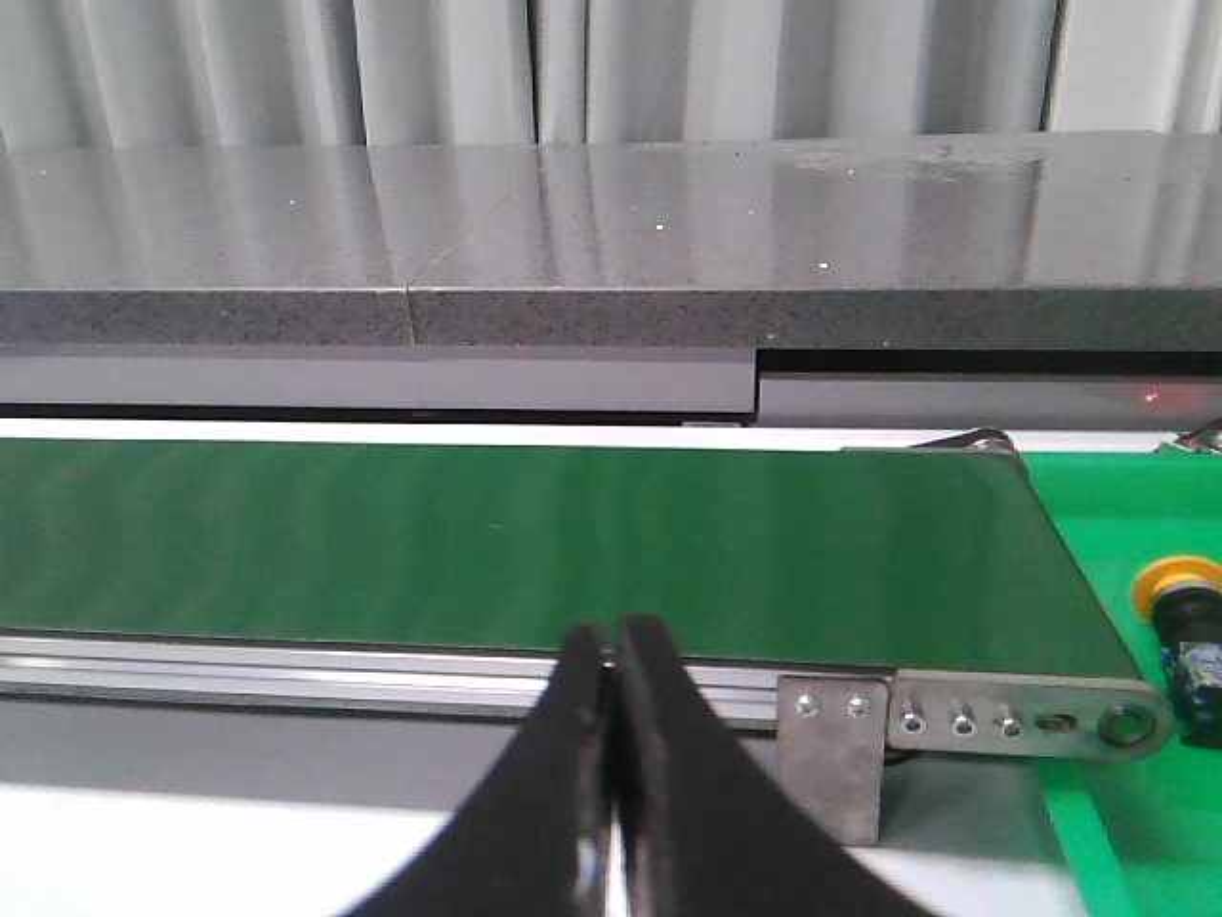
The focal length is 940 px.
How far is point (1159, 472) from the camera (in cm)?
48.1
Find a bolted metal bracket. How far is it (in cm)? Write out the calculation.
Location: (829, 715)
Edge pixels: (778, 761), (883, 761)
Size in the image = 883 − 778 = 105 px
Actual size ≈ 3.3 cm
Distance = focal length × actual size ÷ size in the image = 940 × 3.3 ÷ 105 = 29.5 cm
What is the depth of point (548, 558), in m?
0.352
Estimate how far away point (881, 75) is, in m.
1.139
